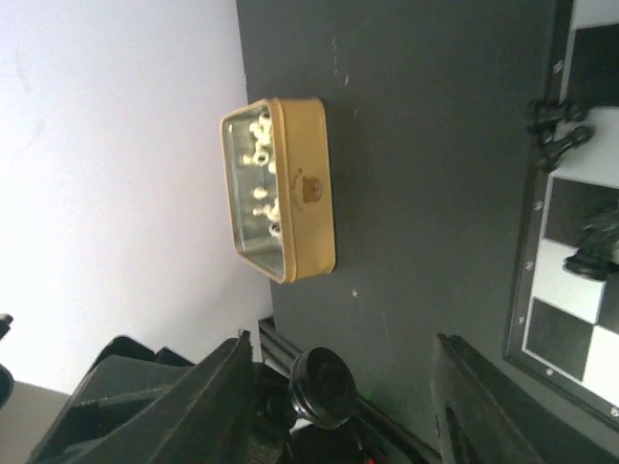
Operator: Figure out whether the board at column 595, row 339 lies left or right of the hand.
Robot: right
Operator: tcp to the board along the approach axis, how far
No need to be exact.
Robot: approx. 72 mm
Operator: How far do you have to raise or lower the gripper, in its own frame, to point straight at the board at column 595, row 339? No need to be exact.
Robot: down 60 mm
